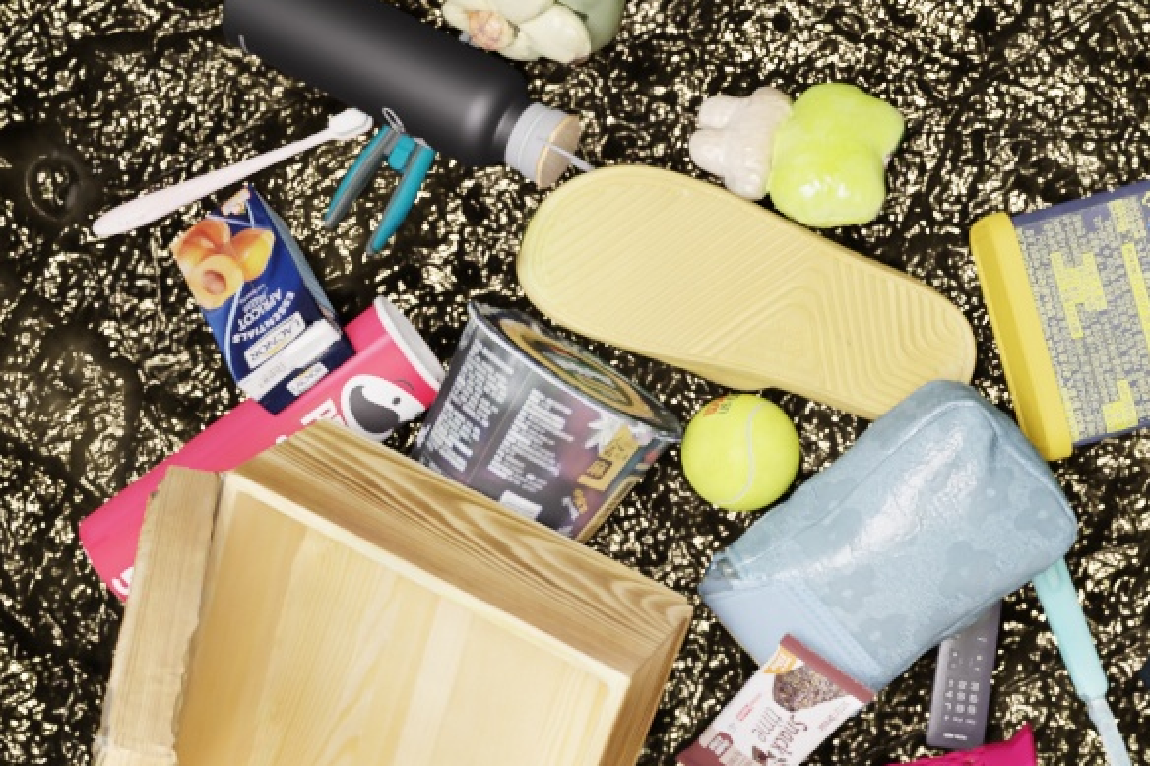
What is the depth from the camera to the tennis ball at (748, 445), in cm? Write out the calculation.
Opposite edges: (680, 452), (800, 452)
Physical size across the view ≈ 6.7 cm
Size in pixels = 800 - 680 = 120 px
Focal length ≈ 1810 px
Distance = focal length * physical size / size in pixels = 1810 * 6.7 / 120 = 101.1 cm
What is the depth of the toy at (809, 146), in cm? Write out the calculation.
Opposite edges: (689, 140), (902, 138)
Physical size across the view ≈ 11.8 cm
Size in pixels = sqrt((902 - 689)^2 + (140 - 138)^2) = 213 px
Distance = focal length * physical size / size in pixels = 1810 * 11.8 / 213 = 100.3 cm
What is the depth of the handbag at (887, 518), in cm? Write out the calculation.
Opposite edges: (749, 655), (1026, 439)
Physical size across the view ≈ 19.0 cm
Size in pixels = sqrt((1026 - 749)^2 + (655 - 439)^2) = 351 px
Distance = focal length * physical size / size in pixels = 1810 * 19.0 / 351 = 98.0 cm
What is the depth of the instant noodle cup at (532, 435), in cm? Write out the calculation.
Opposite edges: (462, 328), (681, 441)
Physical size across the view ≈ 13.5 cm
Size in pixels = sqrt((681 - 462)^2 + (441 - 328)^2) = 246 px
Distance = focal length * physical size / size in pixels = 1810 * 13.5 / 246 = 99.3 cm
